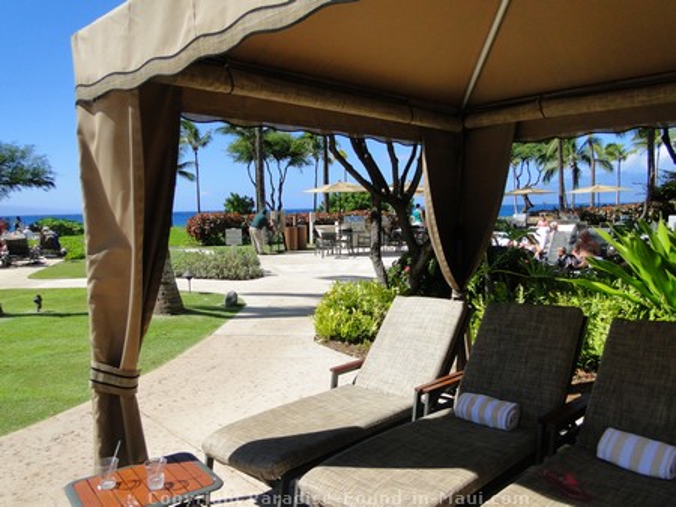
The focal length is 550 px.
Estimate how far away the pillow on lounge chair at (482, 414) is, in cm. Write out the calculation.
Edge pixels: (454, 402), (518, 420)
Real size ≈ 39.2 cm
Size in pixels = √((518 - 454)² + (420 - 402)²) = 66 px
Distance = focal length × real size / size in pixels = 550 × 39.2 / 66 = 326.7 cm
